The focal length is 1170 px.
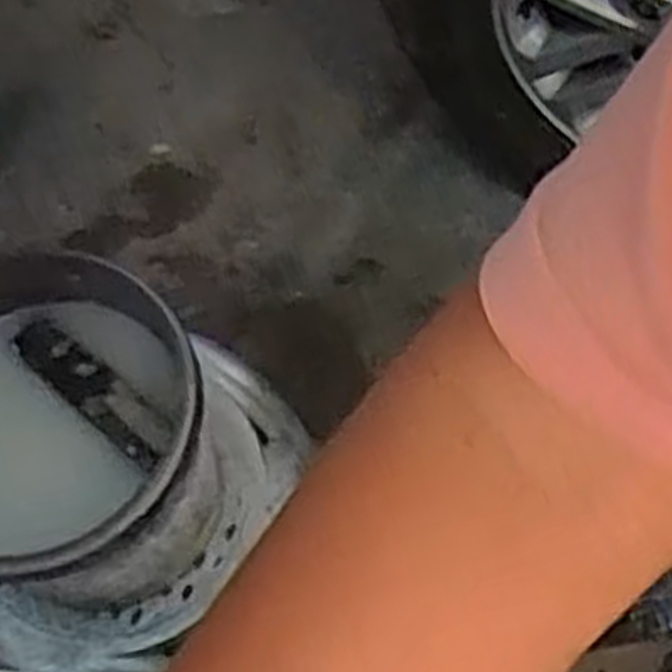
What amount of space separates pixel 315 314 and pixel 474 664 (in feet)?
4.888

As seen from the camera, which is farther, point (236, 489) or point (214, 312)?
point (214, 312)

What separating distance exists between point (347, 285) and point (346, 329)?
3.31 inches

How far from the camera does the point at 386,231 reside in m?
1.760

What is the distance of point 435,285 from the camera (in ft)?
6.031

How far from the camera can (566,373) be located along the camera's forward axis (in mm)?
286

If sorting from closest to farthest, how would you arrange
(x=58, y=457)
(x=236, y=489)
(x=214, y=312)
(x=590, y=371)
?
1. (x=590, y=371)
2. (x=58, y=457)
3. (x=236, y=489)
4. (x=214, y=312)

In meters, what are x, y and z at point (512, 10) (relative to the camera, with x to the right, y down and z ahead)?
(0.212, -0.391, 1.390)

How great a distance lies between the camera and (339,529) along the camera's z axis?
0.980 ft

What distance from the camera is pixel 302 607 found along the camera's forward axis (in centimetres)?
29.8

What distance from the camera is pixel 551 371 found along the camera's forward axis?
0.286 m

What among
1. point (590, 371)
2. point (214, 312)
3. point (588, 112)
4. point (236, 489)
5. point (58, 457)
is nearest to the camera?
point (590, 371)

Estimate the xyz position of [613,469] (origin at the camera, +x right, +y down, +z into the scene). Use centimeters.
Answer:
(7.0, 3.4, 29.2)

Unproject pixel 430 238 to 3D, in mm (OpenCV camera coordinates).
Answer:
(144, -149, 1780)

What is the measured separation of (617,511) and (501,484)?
3.2cm

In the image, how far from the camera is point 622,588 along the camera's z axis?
30.6 cm

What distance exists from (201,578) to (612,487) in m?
0.772

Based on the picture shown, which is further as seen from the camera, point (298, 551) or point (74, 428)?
point (74, 428)

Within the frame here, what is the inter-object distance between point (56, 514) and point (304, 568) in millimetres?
569

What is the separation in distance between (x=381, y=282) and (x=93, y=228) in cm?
45.5

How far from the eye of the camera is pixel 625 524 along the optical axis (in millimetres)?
297

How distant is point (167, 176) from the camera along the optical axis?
1850 mm
